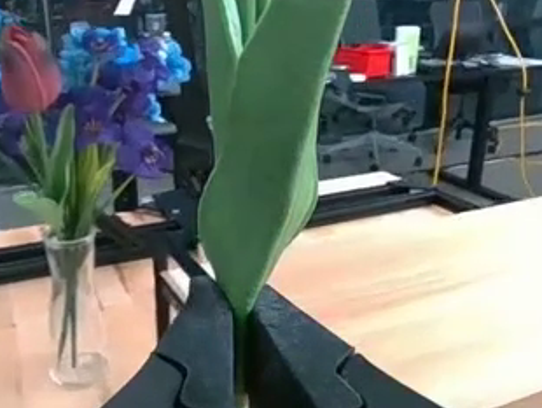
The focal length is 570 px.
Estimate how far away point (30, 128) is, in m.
0.394
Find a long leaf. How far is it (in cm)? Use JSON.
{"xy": [259, 195], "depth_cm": 9.4}
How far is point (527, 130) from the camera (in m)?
4.678
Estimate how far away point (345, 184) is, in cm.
101.2
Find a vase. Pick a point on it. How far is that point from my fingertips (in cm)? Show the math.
Where the fingertips would meet: at (246, 302), depth ≈ 10.9 cm
Vase: at (77, 330), depth ≈ 51.5 cm
Forward = object depth − fingertip depth = 51.5 − 10.9 = 40.6 cm
Right of the fingertips ≈ -11.3 cm
Down from the fingertips ≈ 9.4 cm
Total distance = √(forward² + right² + down²) = √(40.6² + (-11.3)² + 9.4²) = 43.2 cm
